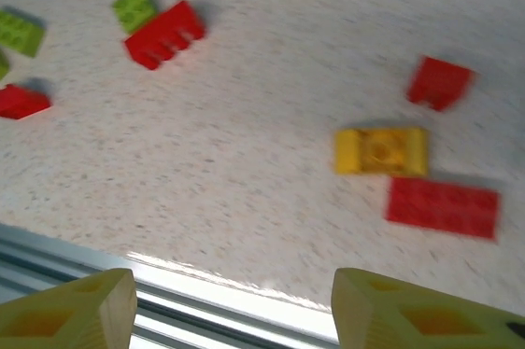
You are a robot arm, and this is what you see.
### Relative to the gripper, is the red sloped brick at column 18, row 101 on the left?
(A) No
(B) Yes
(B) Yes

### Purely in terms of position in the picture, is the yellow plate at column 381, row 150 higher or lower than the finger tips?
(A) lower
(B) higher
(B) higher

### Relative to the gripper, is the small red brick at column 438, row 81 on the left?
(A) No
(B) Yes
(A) No

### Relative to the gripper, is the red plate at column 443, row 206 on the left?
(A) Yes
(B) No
(B) No

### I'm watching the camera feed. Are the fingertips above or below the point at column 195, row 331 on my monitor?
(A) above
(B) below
(A) above

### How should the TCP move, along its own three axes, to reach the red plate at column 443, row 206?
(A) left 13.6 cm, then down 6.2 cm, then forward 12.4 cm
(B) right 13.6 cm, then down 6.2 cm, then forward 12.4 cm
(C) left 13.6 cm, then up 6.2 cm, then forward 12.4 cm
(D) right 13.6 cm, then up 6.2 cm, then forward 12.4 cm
(B) right 13.6 cm, then down 6.2 cm, then forward 12.4 cm

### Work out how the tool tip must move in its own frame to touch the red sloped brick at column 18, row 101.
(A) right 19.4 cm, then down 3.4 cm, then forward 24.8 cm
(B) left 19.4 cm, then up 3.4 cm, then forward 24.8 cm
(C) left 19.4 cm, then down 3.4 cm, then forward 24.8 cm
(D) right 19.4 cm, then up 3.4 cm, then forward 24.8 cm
(C) left 19.4 cm, then down 3.4 cm, then forward 24.8 cm

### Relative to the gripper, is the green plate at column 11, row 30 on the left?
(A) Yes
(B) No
(A) Yes

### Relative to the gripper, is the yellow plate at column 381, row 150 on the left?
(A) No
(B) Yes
(A) No

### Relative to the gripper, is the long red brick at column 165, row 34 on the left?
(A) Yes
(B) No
(A) Yes

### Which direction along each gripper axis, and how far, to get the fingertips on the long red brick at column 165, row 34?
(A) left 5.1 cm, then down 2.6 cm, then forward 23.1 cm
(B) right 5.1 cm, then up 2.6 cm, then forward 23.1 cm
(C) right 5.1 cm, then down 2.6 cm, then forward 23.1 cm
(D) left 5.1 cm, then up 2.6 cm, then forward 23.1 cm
(D) left 5.1 cm, then up 2.6 cm, then forward 23.1 cm

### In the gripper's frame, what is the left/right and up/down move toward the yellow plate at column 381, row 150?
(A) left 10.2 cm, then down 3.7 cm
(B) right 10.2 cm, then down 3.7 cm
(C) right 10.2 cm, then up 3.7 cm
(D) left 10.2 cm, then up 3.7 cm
(B) right 10.2 cm, then down 3.7 cm

